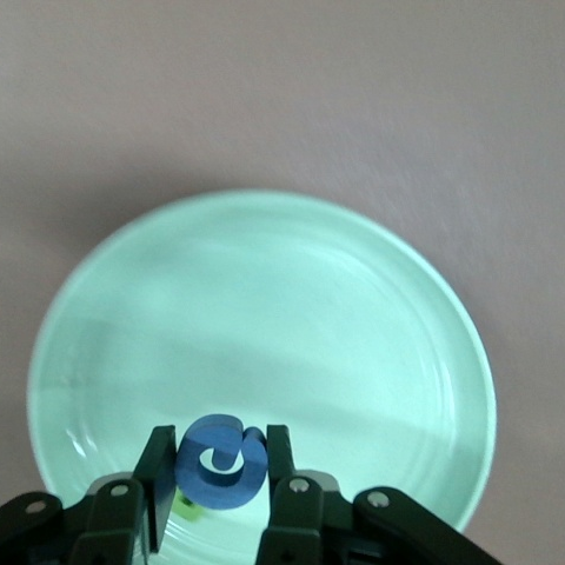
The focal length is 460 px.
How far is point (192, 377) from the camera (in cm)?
21.3
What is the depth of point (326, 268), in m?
0.197
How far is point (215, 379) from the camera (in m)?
0.212
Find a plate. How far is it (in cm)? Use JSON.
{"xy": [261, 306], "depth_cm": 20.4}
